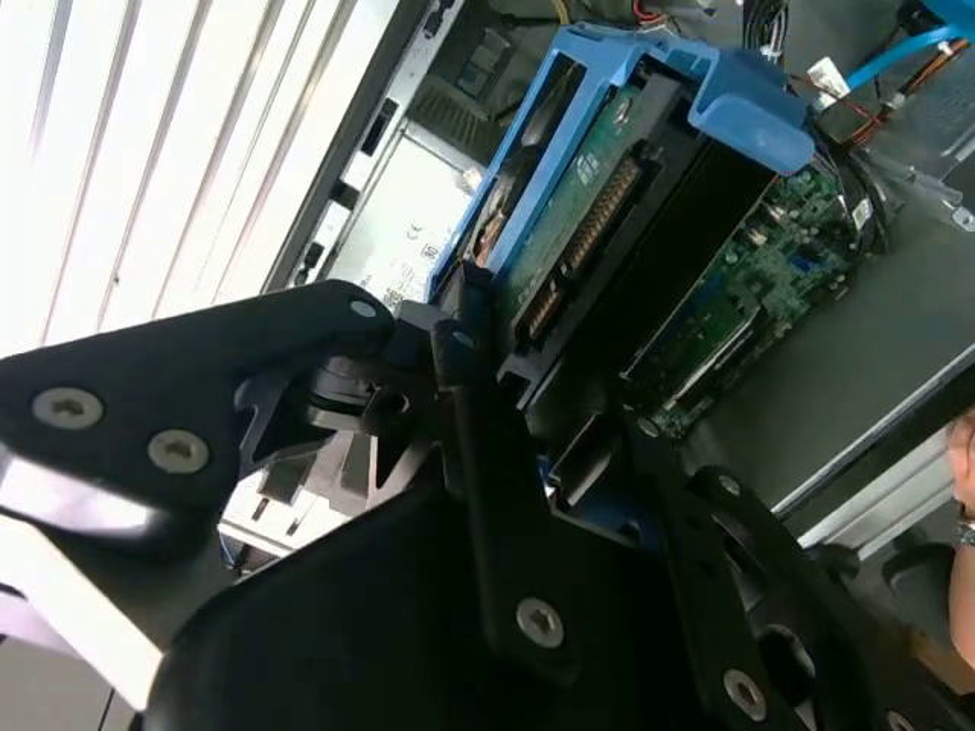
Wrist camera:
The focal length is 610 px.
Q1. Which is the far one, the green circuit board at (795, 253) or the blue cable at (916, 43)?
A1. the green circuit board

